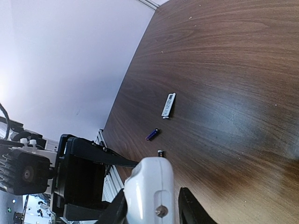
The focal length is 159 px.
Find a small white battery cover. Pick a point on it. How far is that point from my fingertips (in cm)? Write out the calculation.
Where the fingertips would meet: at (154, 195), depth ~ 9.2 cm
Small white battery cover: at (168, 105), depth ~ 35.3 cm
Ahead = object depth - fingertip depth = 35.3 - 9.2 = 26.1 cm
Right of the fingertips ~ 3.7 cm
Down from the fingertips ~ -6.6 cm
Distance = sqrt(ahead**2 + right**2 + down**2) = sqrt(26.1**2 + 3.7**2 + (-6.6)**2) = 27.2 cm
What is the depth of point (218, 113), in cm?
24.0
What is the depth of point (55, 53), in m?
0.60
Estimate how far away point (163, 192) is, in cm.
7.2
